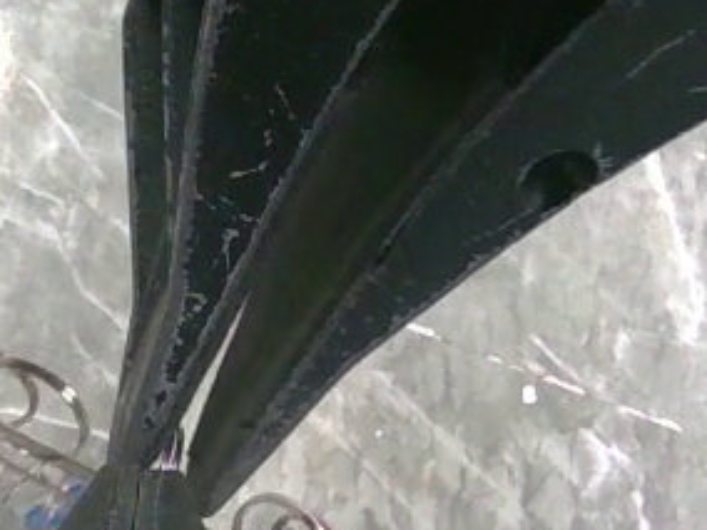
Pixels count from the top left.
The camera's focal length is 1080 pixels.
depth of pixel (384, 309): 5.6 in
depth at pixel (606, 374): 17.2 in
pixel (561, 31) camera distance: 4.3 in
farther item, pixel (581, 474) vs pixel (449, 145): pixel (581, 474)
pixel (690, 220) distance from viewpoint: 18.2 in
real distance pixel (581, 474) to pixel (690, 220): 4.5 in
